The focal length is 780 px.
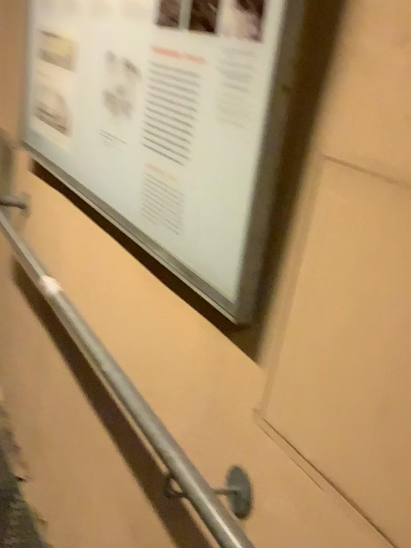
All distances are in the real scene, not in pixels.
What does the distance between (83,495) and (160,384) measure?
2.23 ft

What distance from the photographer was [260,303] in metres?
1.53

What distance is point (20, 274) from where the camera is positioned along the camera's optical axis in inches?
112

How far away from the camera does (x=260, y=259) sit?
1517 millimetres

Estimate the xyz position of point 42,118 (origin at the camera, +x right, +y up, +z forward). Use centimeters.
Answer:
(-52, 50, 249)

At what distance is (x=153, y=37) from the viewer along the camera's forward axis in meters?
1.91

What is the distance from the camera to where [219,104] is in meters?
1.64

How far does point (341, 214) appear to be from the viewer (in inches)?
49.3

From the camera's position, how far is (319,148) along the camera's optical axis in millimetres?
1296

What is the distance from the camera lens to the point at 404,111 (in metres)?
1.14

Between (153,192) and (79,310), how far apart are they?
1.80 feet

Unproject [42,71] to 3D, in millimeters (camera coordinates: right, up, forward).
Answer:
(-522, 651, 2490)

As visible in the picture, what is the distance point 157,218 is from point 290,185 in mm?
407

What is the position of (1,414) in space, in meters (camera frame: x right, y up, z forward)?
(-0.83, -0.57, 3.20)

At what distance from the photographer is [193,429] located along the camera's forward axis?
1628 mm
